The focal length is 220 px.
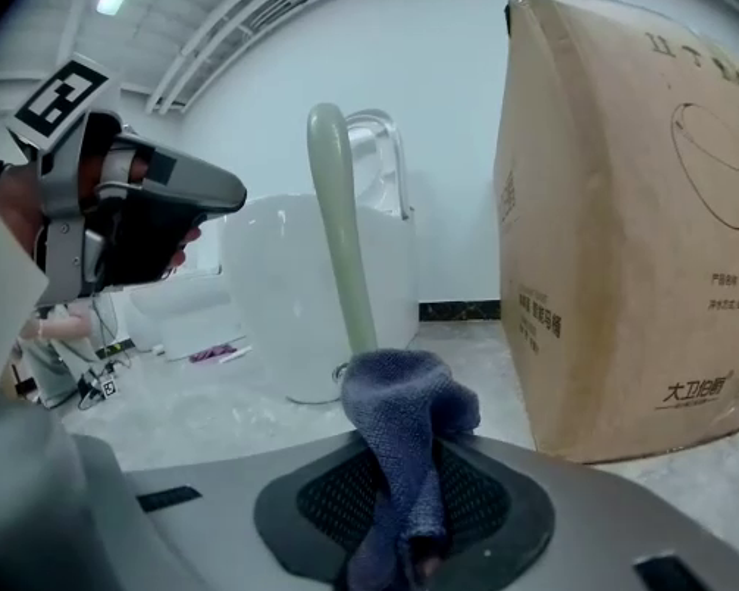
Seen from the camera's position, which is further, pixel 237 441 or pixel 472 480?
pixel 237 441

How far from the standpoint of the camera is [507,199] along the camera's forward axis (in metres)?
0.454

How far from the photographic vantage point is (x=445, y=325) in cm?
93.7

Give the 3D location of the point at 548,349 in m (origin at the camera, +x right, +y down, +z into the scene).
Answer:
(0.238, 0.069, 0.232)

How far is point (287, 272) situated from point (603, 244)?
0.439 m

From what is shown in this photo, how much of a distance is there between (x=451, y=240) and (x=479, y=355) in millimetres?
561

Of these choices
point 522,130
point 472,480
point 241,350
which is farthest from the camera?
point 241,350

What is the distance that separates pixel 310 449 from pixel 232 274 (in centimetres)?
43.7

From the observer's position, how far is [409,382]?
9.3 centimetres

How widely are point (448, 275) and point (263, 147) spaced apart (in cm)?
150.6

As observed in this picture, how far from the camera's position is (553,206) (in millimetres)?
201

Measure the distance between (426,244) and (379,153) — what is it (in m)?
0.440

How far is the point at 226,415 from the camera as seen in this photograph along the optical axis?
460mm

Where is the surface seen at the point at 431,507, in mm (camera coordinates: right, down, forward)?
(24, 94, 71)

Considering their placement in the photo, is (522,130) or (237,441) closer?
(522,130)

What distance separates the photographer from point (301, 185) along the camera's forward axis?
1274mm

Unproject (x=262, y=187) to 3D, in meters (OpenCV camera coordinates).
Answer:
(-0.743, -0.737, 1.430)

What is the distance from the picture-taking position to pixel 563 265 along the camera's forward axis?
0.189m

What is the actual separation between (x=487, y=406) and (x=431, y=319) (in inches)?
27.70

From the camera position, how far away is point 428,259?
1004 mm

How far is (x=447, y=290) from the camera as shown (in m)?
0.986

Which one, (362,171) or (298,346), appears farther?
(362,171)

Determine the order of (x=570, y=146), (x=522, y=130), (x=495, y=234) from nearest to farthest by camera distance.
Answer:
(x=570, y=146), (x=522, y=130), (x=495, y=234)
